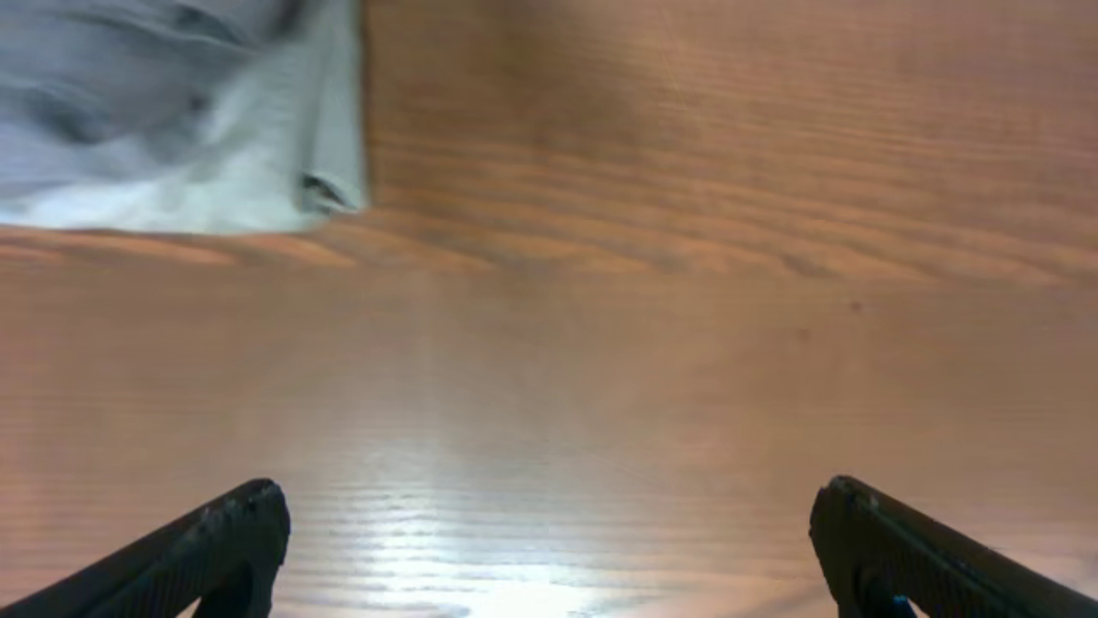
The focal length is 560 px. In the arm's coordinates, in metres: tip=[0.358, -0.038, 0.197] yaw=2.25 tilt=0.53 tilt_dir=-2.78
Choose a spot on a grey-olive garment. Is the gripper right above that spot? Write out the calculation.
Grey-olive garment: pixel (115, 66)
Where the gripper would land: (481, 388)
Offset right in the picture ≈ -0.132 m
Offset up in the picture ≈ 0.121 m
Picture right, in the arm's axes = (cos(yaw), sin(yaw)) = (cos(2.25), sin(2.25)) = (-0.628, 0.778)
Picture up, in the arm's axes = (-sin(yaw), cos(yaw)) = (-0.778, -0.628)
Move = offset right × picture right + offset up × picture up = -0.132 × (-0.628, 0.778) + 0.121 × (-0.778, -0.628) = (-0.011, -0.179) m
New position = tip + move = (0.358, -0.038) + (-0.011, -0.179) = (0.347, -0.217) m
Length of the move = √((-0.011)² + (-0.179)²) = 0.179 m
Lined up (within 0.02 m)? 0.179 ≥ 0.02, so no
